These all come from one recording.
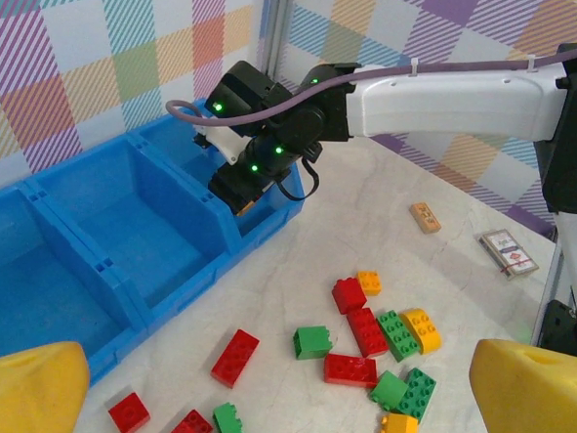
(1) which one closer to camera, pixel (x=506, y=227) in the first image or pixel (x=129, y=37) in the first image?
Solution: Pixel (x=129, y=37) in the first image.
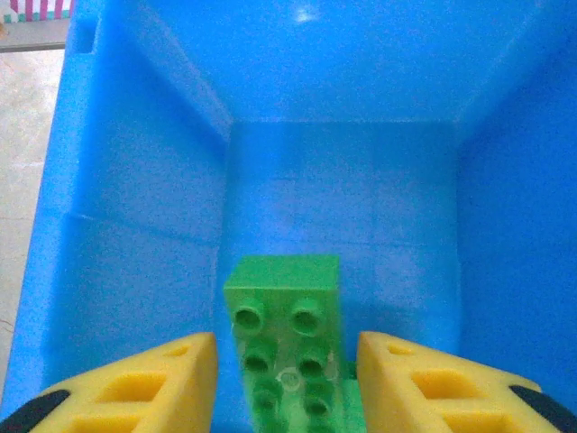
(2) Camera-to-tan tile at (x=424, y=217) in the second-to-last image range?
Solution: 28 inches.
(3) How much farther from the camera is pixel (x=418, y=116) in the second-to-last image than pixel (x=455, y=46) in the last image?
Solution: 9 inches.
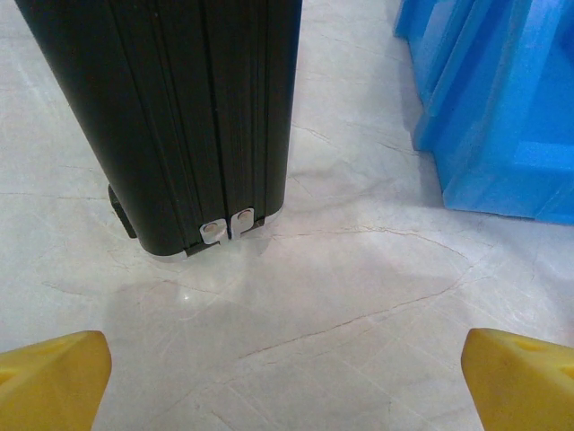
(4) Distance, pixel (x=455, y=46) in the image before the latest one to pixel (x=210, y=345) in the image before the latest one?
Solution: 5 inches.
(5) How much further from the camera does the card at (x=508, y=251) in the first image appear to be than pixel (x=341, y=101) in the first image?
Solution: 12 inches.
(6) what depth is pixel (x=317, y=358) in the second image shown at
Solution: 3 inches.
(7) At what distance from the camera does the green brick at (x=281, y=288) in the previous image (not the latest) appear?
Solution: 3 inches.
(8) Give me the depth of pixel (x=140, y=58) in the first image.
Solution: 25 inches.
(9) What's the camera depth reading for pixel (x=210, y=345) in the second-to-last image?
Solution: 3 inches.
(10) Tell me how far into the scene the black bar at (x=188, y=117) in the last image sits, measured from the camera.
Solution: 4 inches.
